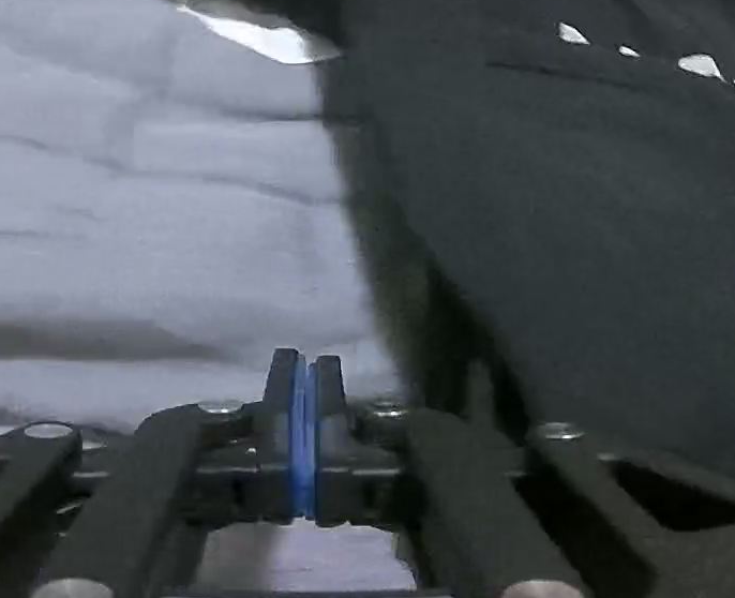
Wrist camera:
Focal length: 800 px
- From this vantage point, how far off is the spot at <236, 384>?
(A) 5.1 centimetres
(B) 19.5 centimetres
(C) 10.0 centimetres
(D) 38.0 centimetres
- (B)
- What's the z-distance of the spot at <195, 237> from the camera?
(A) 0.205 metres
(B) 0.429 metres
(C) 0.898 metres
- (A)
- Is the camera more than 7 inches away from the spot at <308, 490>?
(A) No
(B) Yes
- (A)
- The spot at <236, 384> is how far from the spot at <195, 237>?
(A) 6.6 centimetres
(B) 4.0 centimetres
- (B)
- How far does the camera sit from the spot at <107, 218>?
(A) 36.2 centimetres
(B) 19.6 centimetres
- (B)
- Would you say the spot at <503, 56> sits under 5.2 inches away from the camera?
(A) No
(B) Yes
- (A)
